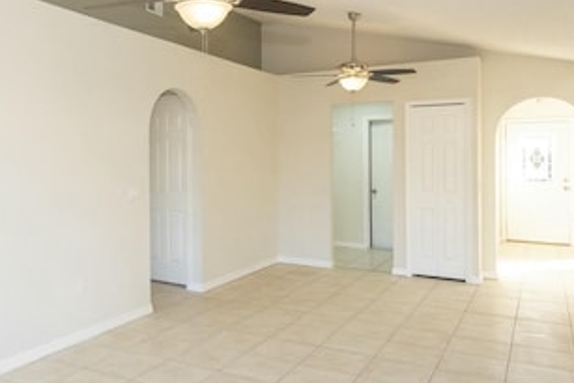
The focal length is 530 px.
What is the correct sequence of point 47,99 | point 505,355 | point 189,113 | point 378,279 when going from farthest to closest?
point 378,279 > point 189,113 > point 505,355 > point 47,99

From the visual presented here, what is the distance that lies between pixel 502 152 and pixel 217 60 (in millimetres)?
6626

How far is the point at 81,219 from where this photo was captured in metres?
4.33

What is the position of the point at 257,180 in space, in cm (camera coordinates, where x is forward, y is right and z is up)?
(729, -46, 16)

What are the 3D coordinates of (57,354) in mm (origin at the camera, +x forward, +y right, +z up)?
(4081, -1848, -1299)

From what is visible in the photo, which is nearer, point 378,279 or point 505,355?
point 505,355

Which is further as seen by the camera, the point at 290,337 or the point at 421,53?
the point at 421,53

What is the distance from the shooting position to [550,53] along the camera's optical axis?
6.80m

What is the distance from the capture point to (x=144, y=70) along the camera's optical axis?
16.3 feet

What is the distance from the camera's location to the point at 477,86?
6.98 m

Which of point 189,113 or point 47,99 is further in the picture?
point 189,113

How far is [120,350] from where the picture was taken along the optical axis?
4233 millimetres

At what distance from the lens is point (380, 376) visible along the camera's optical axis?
4.08 meters

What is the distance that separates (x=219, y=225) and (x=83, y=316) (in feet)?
7.68

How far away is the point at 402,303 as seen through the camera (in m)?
6.11

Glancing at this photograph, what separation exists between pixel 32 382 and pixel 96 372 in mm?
444

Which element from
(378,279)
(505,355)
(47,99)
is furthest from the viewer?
(378,279)

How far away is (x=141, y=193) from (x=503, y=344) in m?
3.42

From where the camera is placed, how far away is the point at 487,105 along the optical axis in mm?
7398

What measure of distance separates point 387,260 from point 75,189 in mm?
5419

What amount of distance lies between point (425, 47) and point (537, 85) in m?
1.40

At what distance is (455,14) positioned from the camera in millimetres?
5285

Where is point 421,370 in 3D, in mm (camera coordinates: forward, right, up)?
(4240, 932, -1300)
